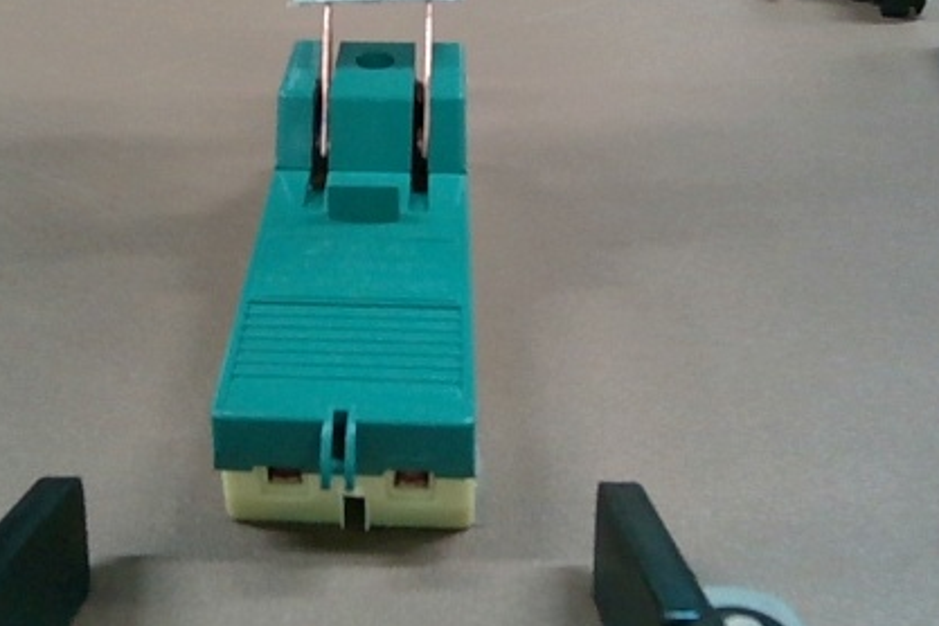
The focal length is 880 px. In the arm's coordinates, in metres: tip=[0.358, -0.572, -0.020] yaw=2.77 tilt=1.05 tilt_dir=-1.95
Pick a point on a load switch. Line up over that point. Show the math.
Load switch: at (345, 311)
Where the gripper would land: (339, 535)
Error right in the image: about 0.002 m
Error up in the image: about 0.019 m
Image right, in the arm's axes = (cos(yaw), sin(yaw)) = (cos(2.77), sin(2.77)) = (-0.932, 0.363)
Image up, in the arm's axes = (-sin(yaw), cos(yaw)) = (-0.363, -0.932)
Move = error right * image right + error up * image up = 0.002 * (-0.932, 0.363) + 0.019 * (-0.363, -0.932) = (-0.009, -0.017) m
Target = tip + move = (0.358, -0.572) + (-0.009, -0.017) = (0.349, -0.589) m
Distance to move = sqrt((-0.009)^2 + (-0.017)^2) = 0.019 m
Lined up before the move (within 0.02 m)? 0.019 < 0.02, so yes
